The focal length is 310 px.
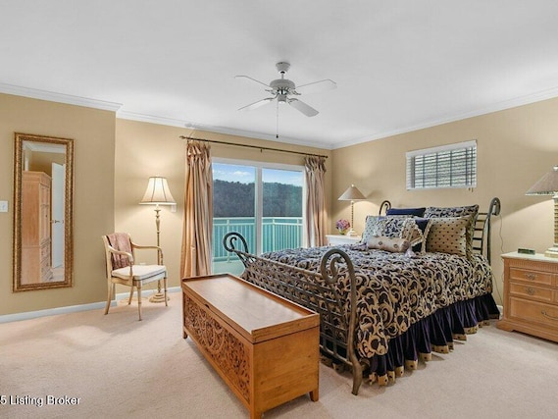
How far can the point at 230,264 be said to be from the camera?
18.1 ft

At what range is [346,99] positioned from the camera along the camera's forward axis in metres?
3.68

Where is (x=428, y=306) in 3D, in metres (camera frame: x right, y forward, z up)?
(1.23, 2.51, -0.80)

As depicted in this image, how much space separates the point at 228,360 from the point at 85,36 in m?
2.62

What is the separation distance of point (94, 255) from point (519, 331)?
4.84 metres

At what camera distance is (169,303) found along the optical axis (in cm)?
411

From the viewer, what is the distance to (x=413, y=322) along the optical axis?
2.36 meters

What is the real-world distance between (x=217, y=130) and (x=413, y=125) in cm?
307

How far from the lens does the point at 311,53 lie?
8.46ft

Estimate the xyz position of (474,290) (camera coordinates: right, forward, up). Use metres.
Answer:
(1.98, 3.10, -0.83)

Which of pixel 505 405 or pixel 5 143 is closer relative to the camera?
pixel 505 405

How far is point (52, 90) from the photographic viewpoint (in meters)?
3.48

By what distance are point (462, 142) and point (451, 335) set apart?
2598mm

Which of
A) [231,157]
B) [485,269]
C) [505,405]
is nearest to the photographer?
[505,405]

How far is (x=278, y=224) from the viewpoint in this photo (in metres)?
5.85

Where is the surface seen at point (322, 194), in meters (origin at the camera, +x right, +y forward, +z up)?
(0.85, 6.01, 0.29)

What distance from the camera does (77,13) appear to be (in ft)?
6.88

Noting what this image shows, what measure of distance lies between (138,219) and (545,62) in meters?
4.92

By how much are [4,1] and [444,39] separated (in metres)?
3.06

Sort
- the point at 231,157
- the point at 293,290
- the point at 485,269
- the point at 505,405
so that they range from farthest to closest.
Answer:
the point at 231,157 → the point at 485,269 → the point at 293,290 → the point at 505,405

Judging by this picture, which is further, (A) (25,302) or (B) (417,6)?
(A) (25,302)

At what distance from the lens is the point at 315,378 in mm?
2011
